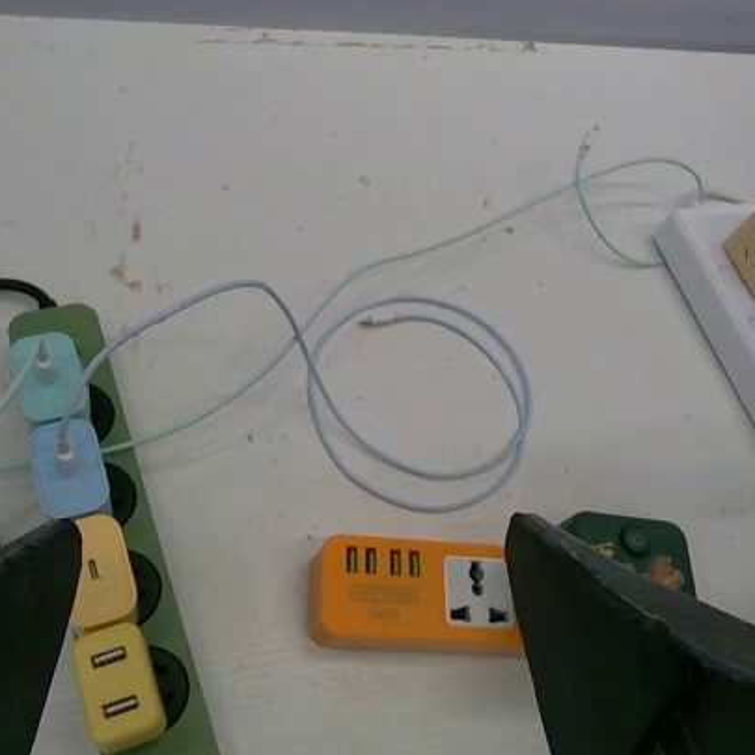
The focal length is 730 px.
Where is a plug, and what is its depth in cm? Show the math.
Position in the image: (112, 664)
Edges: (100, 628), (133, 747)
Span in pixels = sqrt((133 - 100)**2 + (747 - 628)**2) = 123 px
Actual span ~ 4.3 cm
Distance from the camera = focal length * actual span / span in pixels = 730 * 4.3 / 123 = 25.5 cm
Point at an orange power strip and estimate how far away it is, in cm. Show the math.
Position in the image: (386, 593)
Edges: (414, 648), (418, 540)
Span in pixels = sqrt((418 - 414)**2 + (648 - 540)**2) = 108 px
Actual span ~ 5.0 cm
Distance from the camera = focal length * actual span / span in pixels = 730 * 5.0 / 108 = 33.8 cm
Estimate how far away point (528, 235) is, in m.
0.513
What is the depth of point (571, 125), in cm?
58.0
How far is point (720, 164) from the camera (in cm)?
59.7
